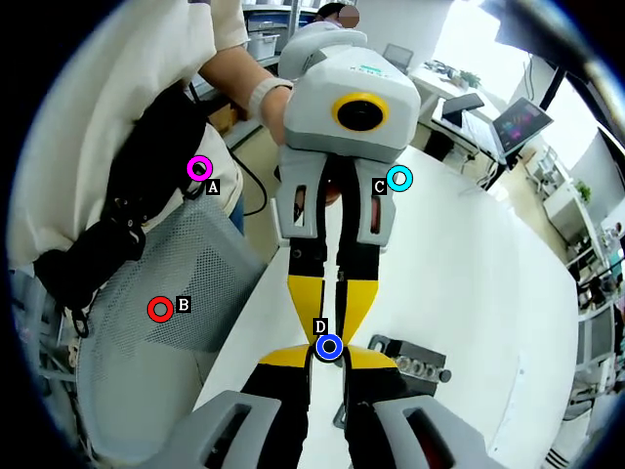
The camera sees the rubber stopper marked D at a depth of 11.8 centimetres.
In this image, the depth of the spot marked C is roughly 42.9 centimetres.
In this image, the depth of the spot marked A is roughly 17.9 centimetres.
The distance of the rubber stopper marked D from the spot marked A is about 20.6 centimetres.
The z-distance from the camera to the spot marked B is 19.7 centimetres.
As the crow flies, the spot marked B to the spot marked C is 50.6 centimetres.
